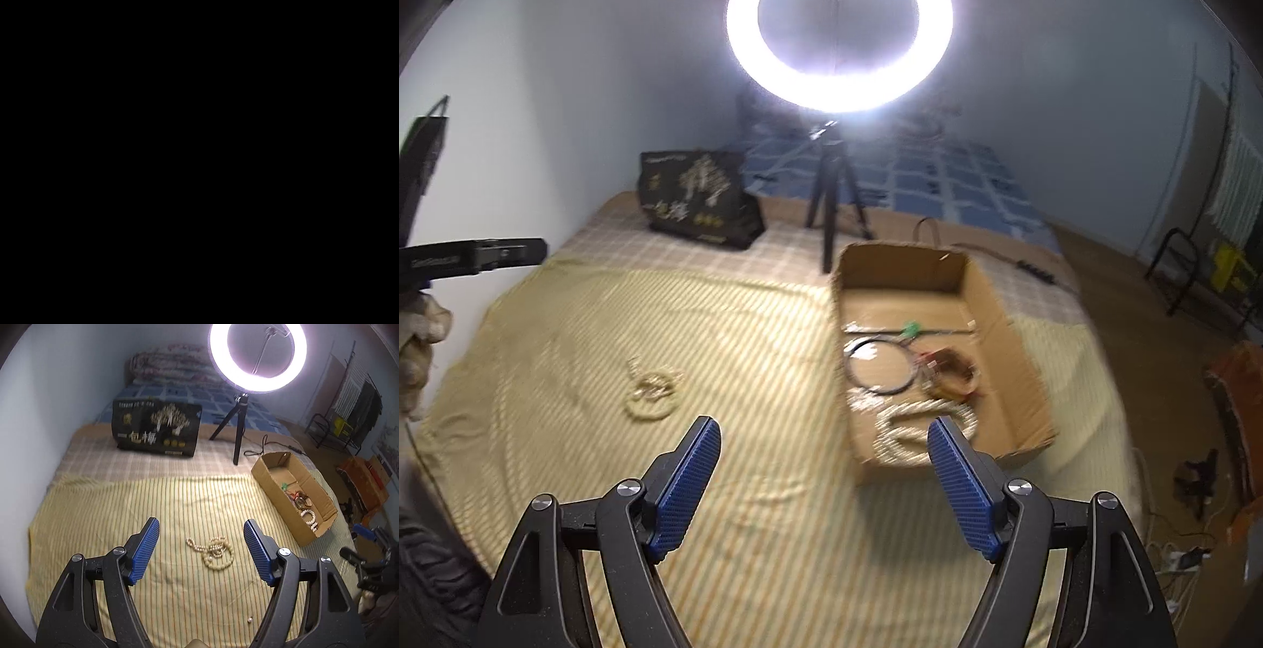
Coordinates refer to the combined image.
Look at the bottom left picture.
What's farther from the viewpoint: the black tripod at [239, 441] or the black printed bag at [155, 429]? The black tripod, by depth.
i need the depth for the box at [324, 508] 34.8 cm from the camera.
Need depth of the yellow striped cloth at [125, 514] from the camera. Around 28.0 cm.
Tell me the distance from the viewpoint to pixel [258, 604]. Estimated at 20.4 cm.
